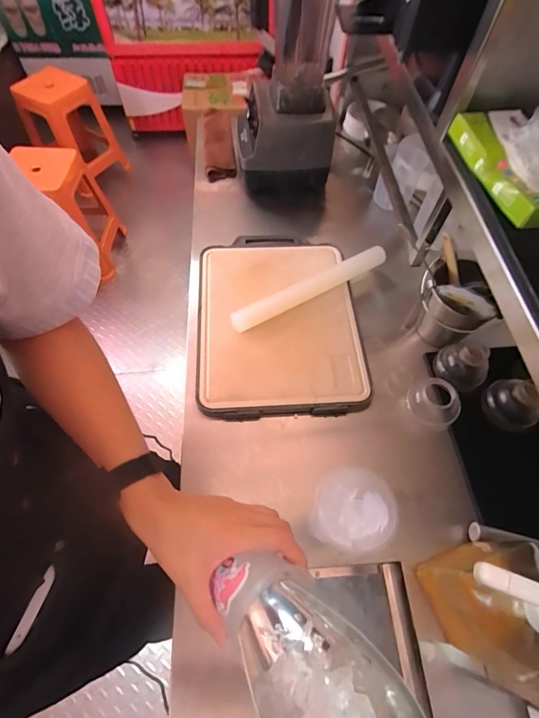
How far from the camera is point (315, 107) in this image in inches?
30.19

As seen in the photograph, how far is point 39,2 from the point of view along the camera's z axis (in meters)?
1.928

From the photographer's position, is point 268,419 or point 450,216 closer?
point 268,419

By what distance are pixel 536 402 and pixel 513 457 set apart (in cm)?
11.9

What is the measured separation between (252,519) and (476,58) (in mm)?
585

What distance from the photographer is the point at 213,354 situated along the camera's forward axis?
0.639 metres

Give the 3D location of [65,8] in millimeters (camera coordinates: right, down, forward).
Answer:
(-1100, -1894, 1929)

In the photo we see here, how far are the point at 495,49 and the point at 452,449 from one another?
1.806 ft

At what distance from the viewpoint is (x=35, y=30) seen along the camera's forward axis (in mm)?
1964

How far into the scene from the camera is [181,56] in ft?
6.372

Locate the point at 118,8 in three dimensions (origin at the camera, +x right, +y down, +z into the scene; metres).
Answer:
(-0.738, -1.720, 1.752)

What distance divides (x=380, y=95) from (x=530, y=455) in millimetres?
1047

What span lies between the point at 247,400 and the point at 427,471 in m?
0.328

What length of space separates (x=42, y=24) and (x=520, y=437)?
2.897 m

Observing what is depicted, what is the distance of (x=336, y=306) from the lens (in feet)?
2.308

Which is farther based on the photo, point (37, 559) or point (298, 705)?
point (37, 559)

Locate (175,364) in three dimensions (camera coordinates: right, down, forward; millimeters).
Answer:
(-400, 24, 1519)

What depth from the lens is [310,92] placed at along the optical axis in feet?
2.393

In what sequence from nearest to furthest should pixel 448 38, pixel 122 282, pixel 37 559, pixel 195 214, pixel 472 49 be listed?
pixel 37 559
pixel 472 49
pixel 448 38
pixel 195 214
pixel 122 282

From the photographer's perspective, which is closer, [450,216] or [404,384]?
[404,384]

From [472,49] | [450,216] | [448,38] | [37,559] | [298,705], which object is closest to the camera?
[298,705]

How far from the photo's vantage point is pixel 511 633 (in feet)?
1.248

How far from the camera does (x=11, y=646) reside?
1.001ft
